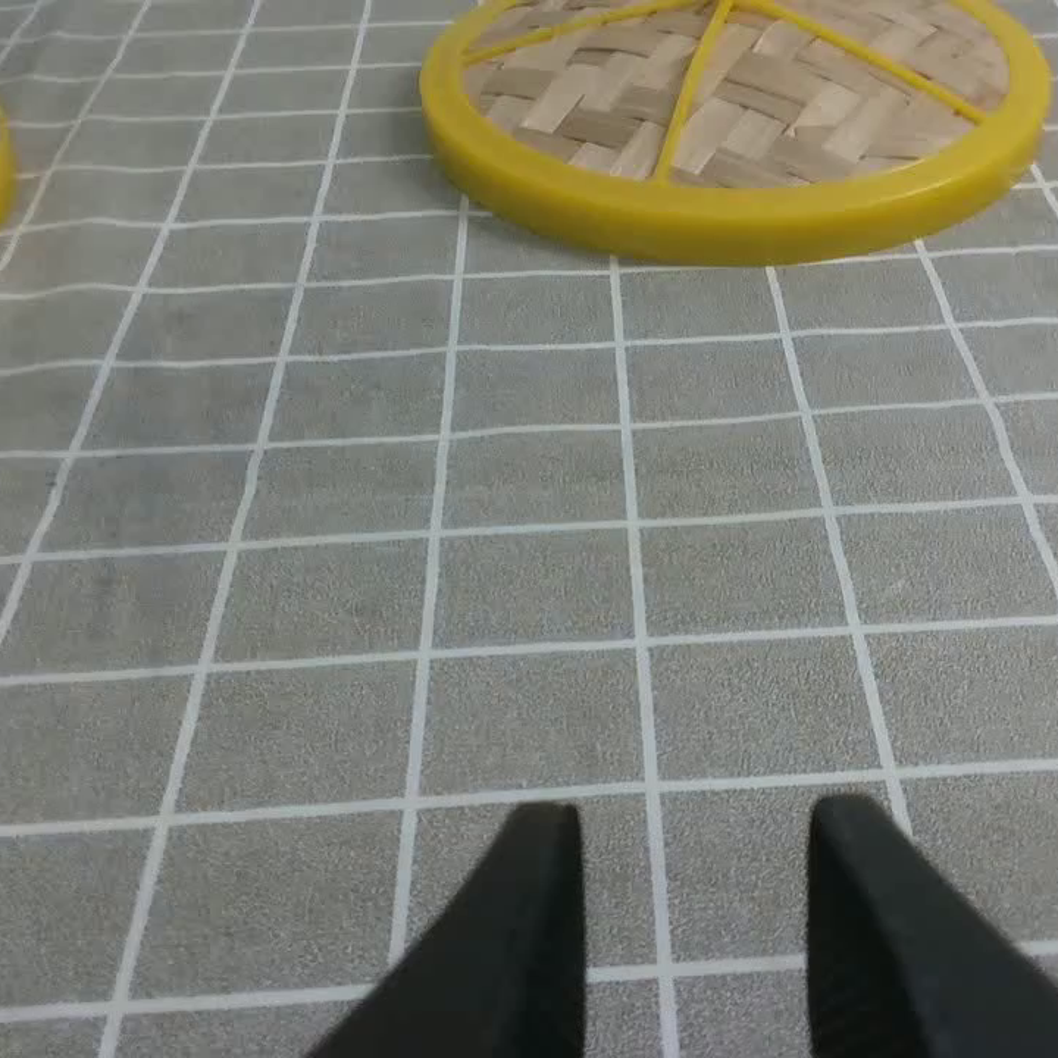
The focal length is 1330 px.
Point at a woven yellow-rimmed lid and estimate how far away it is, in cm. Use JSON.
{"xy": [735, 105], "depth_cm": 44.1}
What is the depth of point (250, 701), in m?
0.29
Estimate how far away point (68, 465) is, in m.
0.35
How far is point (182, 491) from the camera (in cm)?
34.4
